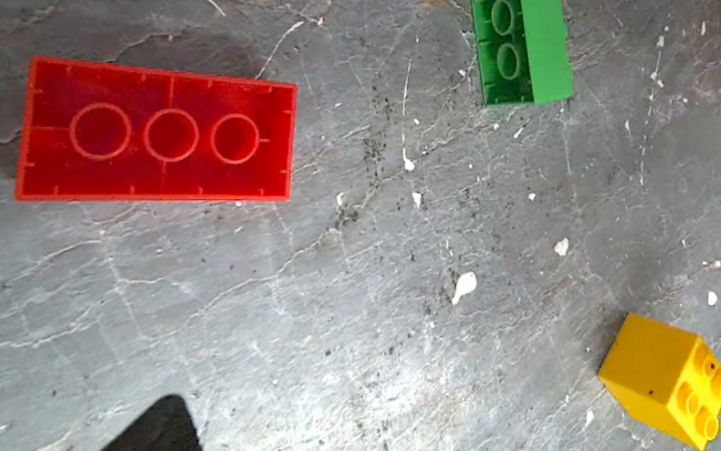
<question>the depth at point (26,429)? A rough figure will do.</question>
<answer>19 cm</answer>
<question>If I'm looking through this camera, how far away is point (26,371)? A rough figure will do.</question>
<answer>19 cm</answer>
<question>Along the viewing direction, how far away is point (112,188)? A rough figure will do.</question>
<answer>17 cm</answer>
